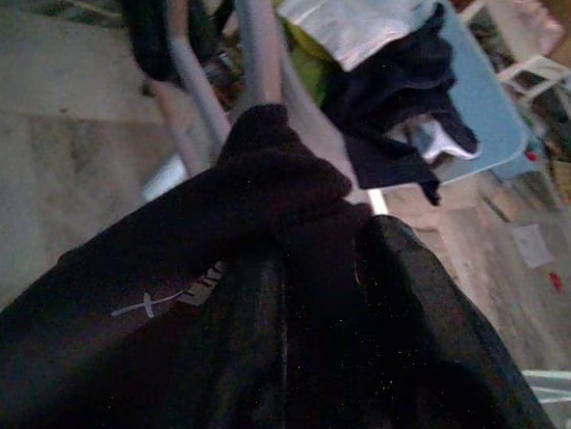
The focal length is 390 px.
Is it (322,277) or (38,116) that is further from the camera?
(38,116)

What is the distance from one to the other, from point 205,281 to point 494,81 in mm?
627

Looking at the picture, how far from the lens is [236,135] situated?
0.110 meters

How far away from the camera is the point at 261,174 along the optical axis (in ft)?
0.290

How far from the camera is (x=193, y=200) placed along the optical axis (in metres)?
0.090

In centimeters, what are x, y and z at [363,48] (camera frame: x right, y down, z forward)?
(8.3, -17.6, 41.0)

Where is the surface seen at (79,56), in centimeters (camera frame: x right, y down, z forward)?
(-50.6, -38.8, 95.4)

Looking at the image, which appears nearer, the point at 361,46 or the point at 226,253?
the point at 226,253

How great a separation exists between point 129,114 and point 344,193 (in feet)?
3.248

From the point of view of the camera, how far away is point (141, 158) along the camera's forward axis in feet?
3.098

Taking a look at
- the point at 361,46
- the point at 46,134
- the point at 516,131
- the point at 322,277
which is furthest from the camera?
the point at 46,134

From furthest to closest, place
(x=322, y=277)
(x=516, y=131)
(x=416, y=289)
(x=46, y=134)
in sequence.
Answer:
1. (x=46, y=134)
2. (x=516, y=131)
3. (x=322, y=277)
4. (x=416, y=289)

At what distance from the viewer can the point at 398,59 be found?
16.53 inches

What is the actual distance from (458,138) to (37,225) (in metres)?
0.813

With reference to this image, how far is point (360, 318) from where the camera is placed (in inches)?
3.36

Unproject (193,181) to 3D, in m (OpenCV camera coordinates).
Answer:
(-0.022, -0.008, 0.092)

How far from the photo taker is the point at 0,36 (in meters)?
0.880

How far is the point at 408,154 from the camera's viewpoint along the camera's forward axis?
397mm

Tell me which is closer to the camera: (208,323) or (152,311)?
(208,323)

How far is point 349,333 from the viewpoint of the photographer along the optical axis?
0.085 meters

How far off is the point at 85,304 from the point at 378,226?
71 mm

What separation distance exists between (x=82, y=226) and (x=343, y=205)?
2.872 ft
